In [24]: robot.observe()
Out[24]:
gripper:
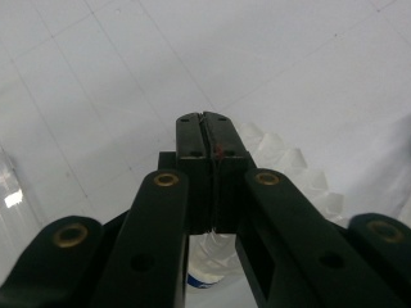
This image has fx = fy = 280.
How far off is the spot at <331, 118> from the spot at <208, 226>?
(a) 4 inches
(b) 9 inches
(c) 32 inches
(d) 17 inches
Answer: a
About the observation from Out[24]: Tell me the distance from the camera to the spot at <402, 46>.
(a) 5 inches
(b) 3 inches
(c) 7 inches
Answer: c
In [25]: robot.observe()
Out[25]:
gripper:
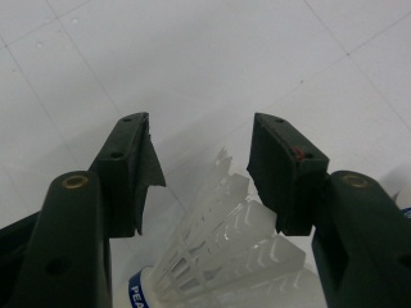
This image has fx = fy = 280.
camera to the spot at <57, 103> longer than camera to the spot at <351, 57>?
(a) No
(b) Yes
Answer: a
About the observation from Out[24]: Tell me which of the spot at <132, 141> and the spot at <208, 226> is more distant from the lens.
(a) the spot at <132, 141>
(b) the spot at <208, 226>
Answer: a
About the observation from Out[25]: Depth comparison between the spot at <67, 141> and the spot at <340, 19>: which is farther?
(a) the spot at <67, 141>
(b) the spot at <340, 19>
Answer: b
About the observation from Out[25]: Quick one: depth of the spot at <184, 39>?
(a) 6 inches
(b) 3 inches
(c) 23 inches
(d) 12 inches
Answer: a
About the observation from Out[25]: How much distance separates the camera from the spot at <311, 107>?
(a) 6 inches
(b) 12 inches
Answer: a
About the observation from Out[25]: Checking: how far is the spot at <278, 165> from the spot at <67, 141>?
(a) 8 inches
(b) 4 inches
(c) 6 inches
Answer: b
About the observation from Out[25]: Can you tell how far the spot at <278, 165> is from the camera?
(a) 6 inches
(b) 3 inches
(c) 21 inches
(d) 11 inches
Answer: b
